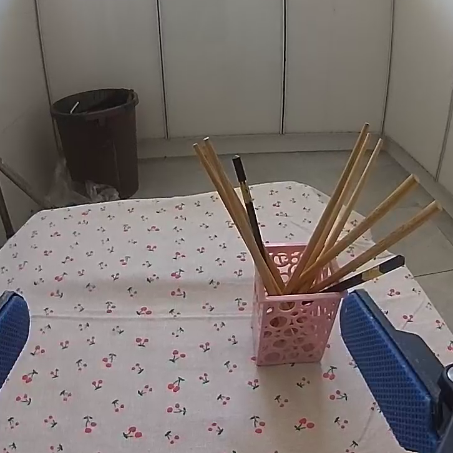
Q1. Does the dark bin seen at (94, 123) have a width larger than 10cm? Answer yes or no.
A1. Yes

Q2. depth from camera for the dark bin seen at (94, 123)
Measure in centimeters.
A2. 99.4cm

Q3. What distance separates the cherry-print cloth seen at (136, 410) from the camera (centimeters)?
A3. 30.9cm

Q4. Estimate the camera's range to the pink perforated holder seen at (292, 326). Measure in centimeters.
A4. 31.7cm

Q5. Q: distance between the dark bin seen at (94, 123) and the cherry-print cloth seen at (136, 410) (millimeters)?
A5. 806mm

